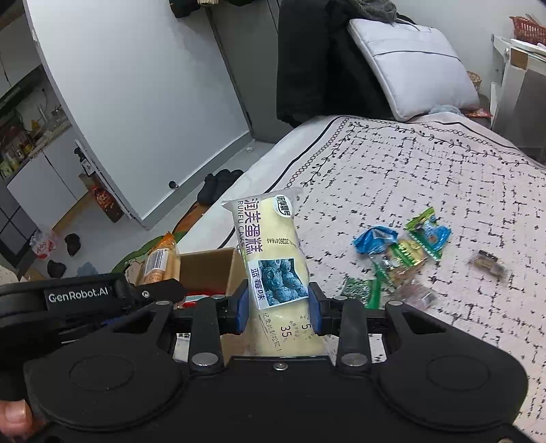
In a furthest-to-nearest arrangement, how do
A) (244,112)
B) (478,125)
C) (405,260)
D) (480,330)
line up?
(244,112) > (478,125) > (405,260) > (480,330)

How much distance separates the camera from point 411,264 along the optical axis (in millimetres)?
271

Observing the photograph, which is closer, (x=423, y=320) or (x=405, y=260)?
(x=423, y=320)

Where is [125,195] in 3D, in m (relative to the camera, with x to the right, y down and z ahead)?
(-0.807, -0.153, 1.147)

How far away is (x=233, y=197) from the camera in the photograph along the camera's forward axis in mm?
485

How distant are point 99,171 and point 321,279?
141.4 cm

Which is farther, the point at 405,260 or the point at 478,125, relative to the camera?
the point at 478,125

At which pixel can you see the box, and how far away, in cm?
[208,269], 30.5 cm

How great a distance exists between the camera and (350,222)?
369mm

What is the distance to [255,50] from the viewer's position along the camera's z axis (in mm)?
1116

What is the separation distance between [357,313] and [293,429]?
5.3 centimetres

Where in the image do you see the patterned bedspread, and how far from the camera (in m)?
(427, 164), 0.404 m

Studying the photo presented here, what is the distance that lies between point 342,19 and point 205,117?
1096mm

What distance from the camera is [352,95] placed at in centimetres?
52.6

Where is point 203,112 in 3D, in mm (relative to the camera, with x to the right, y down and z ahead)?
(-444, -653, 1330)

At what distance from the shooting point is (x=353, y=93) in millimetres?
520

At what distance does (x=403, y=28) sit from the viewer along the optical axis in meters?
0.469

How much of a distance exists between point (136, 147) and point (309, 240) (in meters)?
1.147

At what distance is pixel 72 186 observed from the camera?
171.5cm

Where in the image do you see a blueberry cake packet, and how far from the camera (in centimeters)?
[270,252], 13.8 centimeters

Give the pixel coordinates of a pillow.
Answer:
[410, 61]
